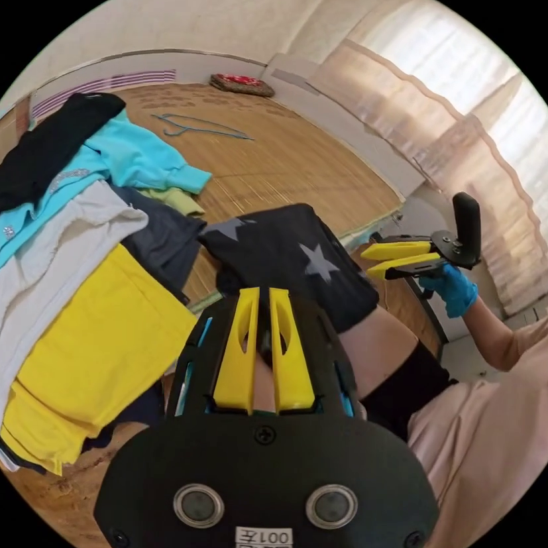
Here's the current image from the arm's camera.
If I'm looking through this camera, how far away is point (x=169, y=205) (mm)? 283 millimeters
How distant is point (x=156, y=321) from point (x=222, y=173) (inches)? 14.5 inches
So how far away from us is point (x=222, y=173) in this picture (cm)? 40.8 centimeters
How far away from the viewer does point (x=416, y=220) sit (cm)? 124.3 centimeters
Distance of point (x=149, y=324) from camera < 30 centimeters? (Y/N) Y
